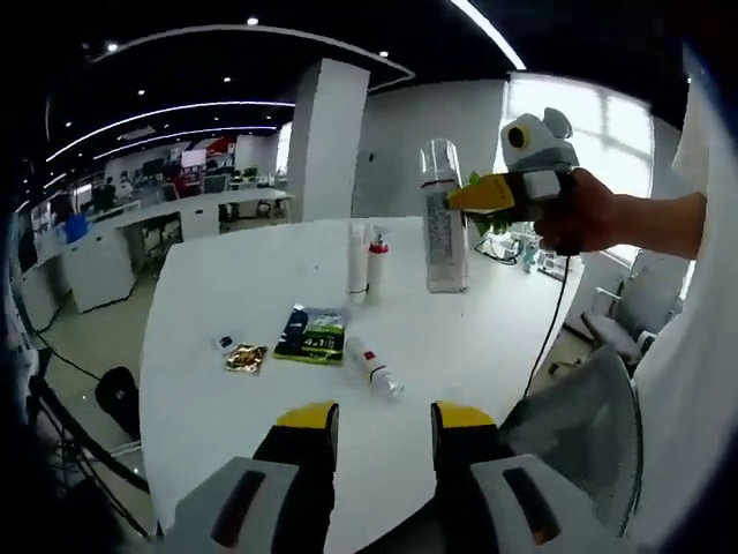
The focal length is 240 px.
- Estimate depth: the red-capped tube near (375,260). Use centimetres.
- 51.0 centimetres
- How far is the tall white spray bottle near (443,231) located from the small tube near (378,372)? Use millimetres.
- 235 millimetres
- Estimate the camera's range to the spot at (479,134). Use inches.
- 85.4 inches
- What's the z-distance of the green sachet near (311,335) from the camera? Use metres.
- 0.416 metres
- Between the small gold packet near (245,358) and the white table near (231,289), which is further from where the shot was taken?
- the white table
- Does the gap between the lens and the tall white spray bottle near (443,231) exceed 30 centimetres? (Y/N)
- N
